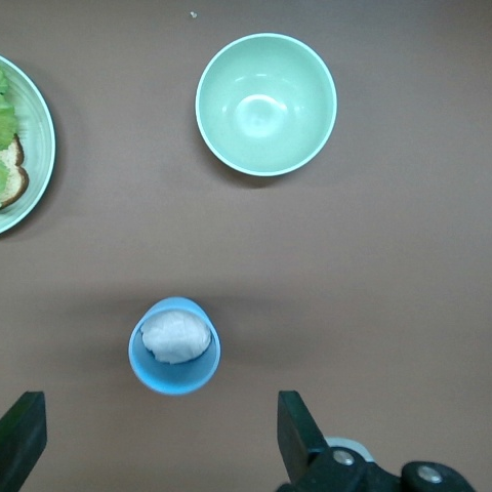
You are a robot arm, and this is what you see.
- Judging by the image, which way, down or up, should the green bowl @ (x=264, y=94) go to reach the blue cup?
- Down.
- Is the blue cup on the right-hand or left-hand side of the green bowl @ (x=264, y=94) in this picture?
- Left.
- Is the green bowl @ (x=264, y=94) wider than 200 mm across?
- No.
